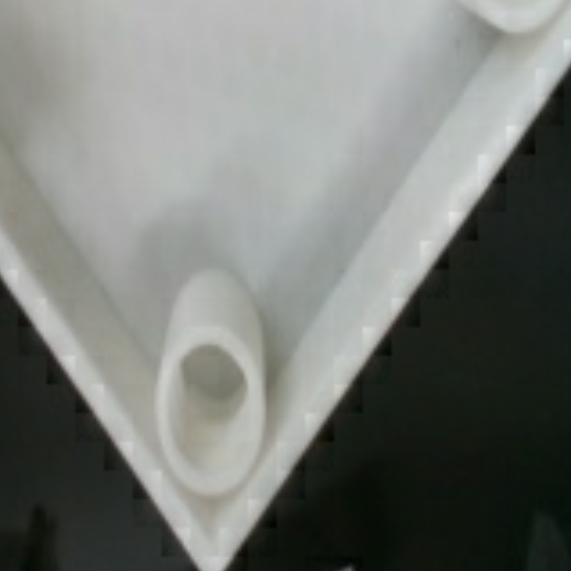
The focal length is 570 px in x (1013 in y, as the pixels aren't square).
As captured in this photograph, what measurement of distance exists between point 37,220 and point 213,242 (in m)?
0.057

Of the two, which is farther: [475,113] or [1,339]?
[1,339]

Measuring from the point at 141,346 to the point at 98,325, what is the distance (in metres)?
0.018

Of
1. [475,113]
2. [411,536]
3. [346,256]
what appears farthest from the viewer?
[411,536]

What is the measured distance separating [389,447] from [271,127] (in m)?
0.079

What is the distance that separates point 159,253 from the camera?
19.1 centimetres

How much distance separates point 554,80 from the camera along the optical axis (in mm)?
155

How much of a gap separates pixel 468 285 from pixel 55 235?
0.139 m

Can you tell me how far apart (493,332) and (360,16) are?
7.8 cm

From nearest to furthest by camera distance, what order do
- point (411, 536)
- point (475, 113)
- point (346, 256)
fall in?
1. point (475, 113)
2. point (346, 256)
3. point (411, 536)

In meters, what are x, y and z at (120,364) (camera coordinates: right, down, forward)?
(-0.054, 0.015, 0.184)

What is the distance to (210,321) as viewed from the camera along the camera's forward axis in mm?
172

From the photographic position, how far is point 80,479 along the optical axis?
206mm

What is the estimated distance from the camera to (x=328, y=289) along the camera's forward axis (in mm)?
194

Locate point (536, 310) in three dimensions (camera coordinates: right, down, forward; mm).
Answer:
(86, 5, 200)

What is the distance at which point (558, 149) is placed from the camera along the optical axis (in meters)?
0.188

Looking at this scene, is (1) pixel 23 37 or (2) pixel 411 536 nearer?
(1) pixel 23 37

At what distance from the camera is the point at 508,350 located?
0.203 meters

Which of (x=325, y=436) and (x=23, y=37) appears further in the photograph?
(x=325, y=436)

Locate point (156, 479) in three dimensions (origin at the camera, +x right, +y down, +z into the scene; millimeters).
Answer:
(-40, 34, 176)

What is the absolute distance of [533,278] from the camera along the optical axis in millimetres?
197

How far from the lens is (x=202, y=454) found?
180 millimetres

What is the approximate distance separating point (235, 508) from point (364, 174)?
0.073m
